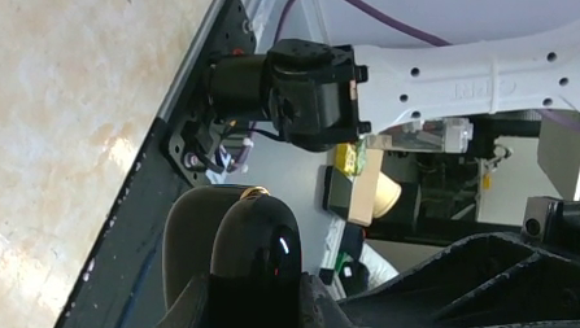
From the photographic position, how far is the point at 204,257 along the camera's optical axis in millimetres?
153

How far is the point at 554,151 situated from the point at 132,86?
1.011m

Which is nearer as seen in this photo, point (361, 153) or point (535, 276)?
point (535, 276)

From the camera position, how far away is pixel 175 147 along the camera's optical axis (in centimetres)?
48.4

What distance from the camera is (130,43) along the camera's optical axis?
43.5cm

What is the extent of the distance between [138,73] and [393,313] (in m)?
0.336

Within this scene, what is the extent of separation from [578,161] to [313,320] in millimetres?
1133

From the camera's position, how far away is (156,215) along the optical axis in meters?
0.473

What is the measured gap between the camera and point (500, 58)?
0.458 meters

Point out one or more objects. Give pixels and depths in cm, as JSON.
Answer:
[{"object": "charging case", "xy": [253, 257], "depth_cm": 13.4}]

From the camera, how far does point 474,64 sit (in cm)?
46.1

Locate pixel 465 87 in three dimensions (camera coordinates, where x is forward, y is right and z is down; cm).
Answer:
(46.4, 13.9, -6.0)

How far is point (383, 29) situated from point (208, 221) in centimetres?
72.3

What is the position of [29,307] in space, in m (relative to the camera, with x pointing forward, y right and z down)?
(0.344, -0.168, 0.092)

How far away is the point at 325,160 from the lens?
92.3cm

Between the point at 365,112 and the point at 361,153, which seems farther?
the point at 361,153

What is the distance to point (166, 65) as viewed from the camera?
0.484m

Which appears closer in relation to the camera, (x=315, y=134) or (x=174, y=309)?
(x=174, y=309)
